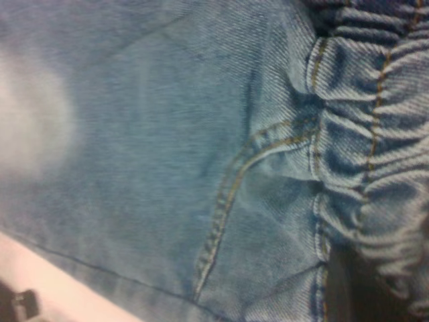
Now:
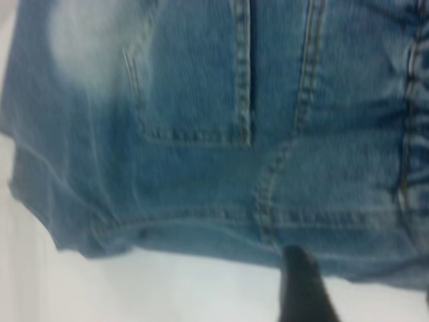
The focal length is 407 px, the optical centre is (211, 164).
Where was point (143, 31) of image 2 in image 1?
out of view
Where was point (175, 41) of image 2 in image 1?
out of view
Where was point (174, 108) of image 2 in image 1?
out of view
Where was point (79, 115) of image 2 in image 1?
out of view
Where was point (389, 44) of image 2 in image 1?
out of view
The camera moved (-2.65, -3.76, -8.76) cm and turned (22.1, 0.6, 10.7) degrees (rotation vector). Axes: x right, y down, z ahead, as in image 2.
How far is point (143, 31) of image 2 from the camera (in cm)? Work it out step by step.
Match in image 1: out of view, so can't triangulate
Depth ≈ 29.6 cm
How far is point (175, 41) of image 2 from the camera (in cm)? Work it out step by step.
Match in image 1: out of view, so can't triangulate
Depth ≈ 27.6 cm
